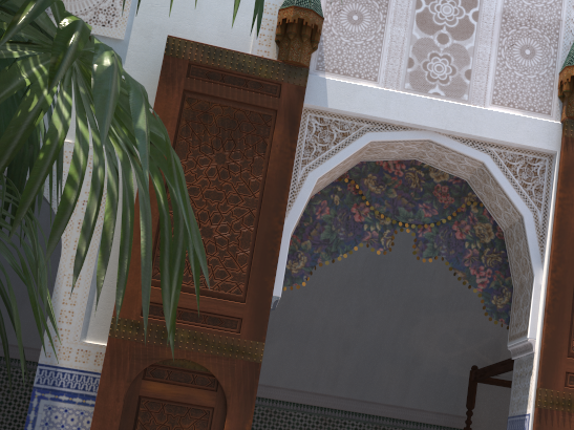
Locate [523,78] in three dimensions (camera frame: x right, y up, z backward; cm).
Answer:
(100, 58, -392)

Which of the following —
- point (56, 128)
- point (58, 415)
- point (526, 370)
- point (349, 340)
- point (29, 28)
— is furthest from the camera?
point (349, 340)

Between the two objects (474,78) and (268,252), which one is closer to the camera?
(268,252)

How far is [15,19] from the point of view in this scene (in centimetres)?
212

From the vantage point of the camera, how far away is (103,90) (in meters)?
2.10

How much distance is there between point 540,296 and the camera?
368 cm

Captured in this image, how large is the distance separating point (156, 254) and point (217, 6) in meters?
1.10

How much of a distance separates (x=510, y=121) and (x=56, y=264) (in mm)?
3595

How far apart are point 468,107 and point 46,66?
185cm

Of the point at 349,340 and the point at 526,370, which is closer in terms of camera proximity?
the point at 526,370

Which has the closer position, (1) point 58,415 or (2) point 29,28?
(2) point 29,28

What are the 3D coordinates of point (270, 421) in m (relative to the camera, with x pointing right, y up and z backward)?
(-0.11, -1.40, -6.16)

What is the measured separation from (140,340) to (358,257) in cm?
331

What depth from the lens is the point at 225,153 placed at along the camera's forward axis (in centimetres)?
362

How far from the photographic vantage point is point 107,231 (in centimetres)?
284

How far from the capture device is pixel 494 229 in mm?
4041

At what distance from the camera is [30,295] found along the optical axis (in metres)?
3.28

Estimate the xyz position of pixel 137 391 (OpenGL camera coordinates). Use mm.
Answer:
(-544, -647, -3342)

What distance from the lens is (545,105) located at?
3.89 metres

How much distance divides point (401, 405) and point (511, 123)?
296cm

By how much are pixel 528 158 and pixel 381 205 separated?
25.5 inches

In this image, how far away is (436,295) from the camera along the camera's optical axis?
649 centimetres

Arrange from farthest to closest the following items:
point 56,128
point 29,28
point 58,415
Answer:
point 58,415, point 56,128, point 29,28
